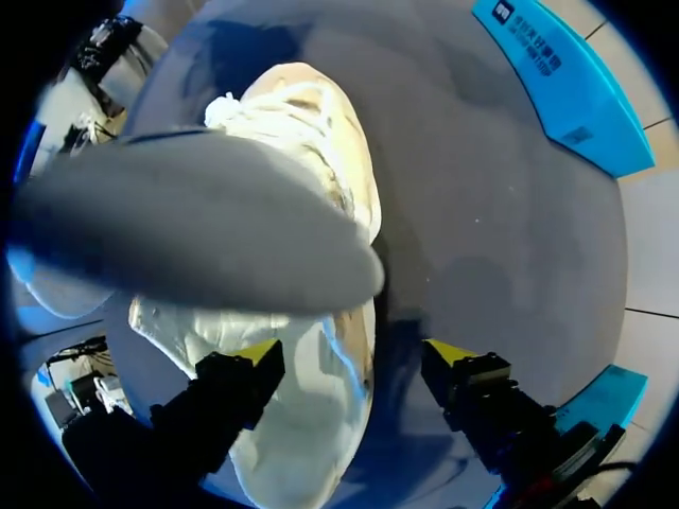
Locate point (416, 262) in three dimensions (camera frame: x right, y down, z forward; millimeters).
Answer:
(49, 1, 171)

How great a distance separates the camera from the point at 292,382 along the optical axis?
6.20 inches

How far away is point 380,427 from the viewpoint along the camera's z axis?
0.170m

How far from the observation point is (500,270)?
0.174m

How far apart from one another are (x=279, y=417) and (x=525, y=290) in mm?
264

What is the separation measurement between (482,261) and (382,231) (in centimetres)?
9.3

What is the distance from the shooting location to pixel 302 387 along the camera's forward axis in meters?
0.158

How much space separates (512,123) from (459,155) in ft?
0.367

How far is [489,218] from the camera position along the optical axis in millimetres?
174

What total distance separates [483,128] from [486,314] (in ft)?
0.614

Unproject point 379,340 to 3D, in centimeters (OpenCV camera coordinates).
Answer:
(2.0, 6.4, 17.1)

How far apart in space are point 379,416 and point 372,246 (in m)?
0.155

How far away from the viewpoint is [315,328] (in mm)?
161

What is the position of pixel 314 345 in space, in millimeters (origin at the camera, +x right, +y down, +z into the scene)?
(-30, 64, 158)

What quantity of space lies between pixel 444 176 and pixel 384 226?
0.071 metres

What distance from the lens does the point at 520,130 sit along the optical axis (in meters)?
0.177

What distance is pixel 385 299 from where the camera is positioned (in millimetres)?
171

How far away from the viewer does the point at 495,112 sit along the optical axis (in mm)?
176
